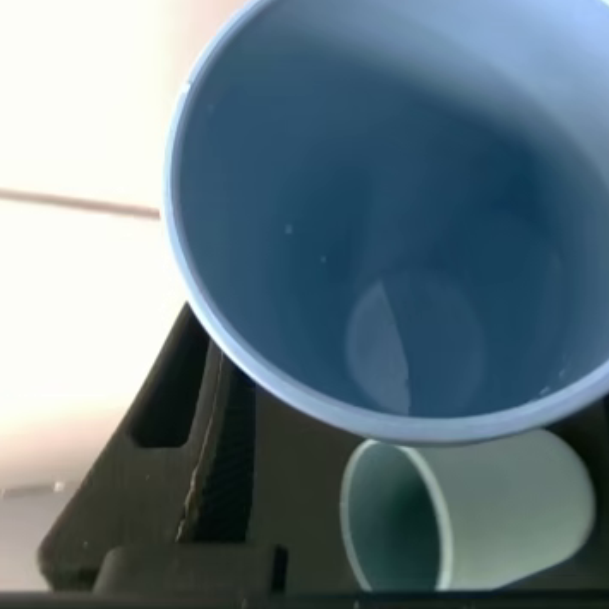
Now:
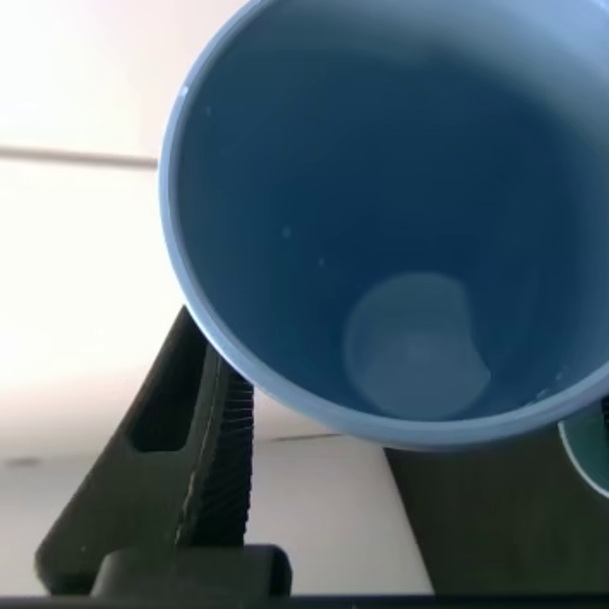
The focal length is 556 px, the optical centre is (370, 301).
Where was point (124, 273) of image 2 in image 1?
out of view
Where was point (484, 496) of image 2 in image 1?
[299, 552]
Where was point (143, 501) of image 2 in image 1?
on the gripper
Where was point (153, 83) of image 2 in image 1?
out of view
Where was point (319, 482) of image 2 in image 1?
hidden
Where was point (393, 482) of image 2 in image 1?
hidden
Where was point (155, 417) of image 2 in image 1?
on the gripper
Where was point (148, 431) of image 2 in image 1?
on the gripper
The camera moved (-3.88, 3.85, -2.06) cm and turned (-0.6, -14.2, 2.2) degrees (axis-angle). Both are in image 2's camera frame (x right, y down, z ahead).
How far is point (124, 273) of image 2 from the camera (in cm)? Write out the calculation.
In image 1: out of view, so can't triangulate
Depth by eye ≈ 54.5 cm
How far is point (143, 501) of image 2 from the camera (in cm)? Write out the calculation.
In image 1: it moves with the camera, so can't triangulate
Depth by eye ≈ 7.3 cm
